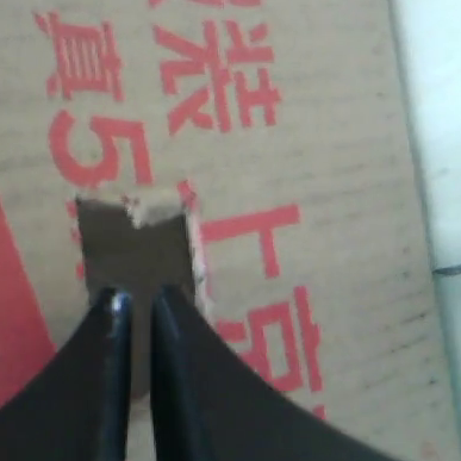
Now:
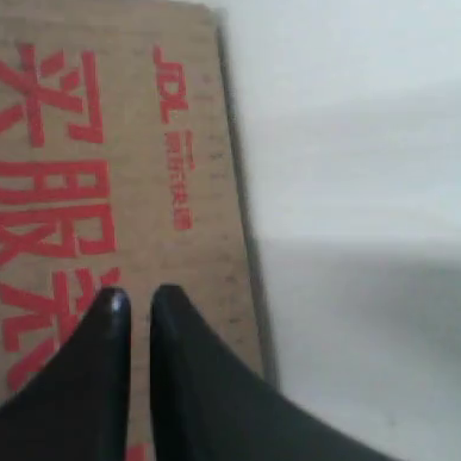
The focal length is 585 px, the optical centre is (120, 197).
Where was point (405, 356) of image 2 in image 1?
out of view
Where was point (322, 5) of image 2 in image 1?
out of view
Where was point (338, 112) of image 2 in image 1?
out of view
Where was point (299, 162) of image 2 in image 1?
out of view
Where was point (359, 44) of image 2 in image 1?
out of view
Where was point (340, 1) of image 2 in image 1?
out of view
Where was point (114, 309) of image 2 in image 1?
on the gripper
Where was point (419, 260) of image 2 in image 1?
out of view
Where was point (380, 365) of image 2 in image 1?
out of view
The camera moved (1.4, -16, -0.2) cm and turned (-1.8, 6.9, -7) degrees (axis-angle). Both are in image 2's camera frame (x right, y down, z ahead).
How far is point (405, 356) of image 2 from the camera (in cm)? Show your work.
Match in image 1: out of view, so can't triangulate
Depth by eye ≈ 15.6 cm
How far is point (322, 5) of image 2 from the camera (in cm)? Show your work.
Match in image 1: out of view, so can't triangulate
Depth by eye ≈ 17.6 cm
